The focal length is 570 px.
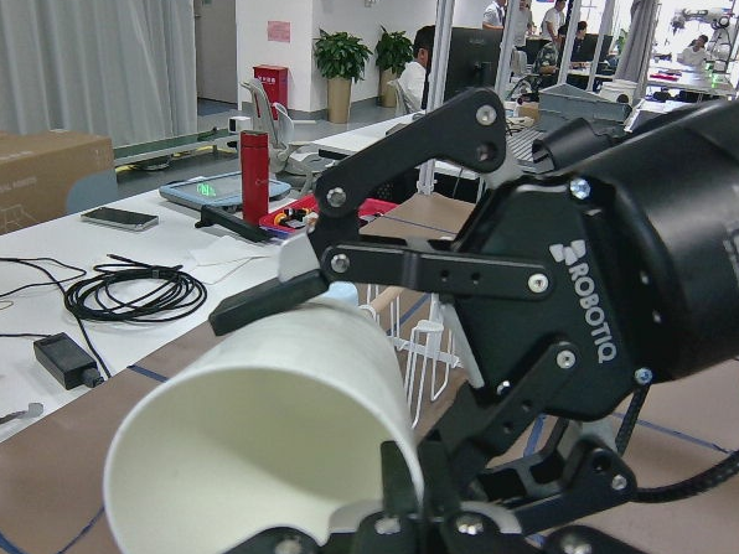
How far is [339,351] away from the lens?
157mm

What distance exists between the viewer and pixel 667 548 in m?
0.53

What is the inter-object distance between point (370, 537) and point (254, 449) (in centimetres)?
9.8

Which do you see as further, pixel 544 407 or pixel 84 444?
pixel 84 444

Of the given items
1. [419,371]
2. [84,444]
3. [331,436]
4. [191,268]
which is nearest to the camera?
[331,436]

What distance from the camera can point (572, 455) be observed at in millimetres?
195

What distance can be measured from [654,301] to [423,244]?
0.224 ft

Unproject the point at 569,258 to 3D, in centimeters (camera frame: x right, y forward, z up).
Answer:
(6.1, 17.3, 0.6)

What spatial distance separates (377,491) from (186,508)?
5.9 centimetres

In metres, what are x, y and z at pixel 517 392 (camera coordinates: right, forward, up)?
(0.046, 0.176, -0.035)

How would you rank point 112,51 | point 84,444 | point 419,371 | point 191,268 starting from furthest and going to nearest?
point 112,51 > point 191,268 > point 419,371 > point 84,444

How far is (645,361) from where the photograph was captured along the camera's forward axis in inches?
7.03

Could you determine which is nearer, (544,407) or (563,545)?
(563,545)

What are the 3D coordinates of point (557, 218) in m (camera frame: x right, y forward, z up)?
(0.056, 0.171, 0.017)

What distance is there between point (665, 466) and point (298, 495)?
57.4 centimetres

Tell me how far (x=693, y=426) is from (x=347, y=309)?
660 millimetres

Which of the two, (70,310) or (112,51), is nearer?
(70,310)

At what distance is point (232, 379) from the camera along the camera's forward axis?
0.651 ft

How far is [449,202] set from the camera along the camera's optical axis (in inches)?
55.66

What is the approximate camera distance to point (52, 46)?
350.9 cm

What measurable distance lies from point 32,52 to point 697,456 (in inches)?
155.62

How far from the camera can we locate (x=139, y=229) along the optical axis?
1.31 meters

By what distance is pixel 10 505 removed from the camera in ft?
1.71
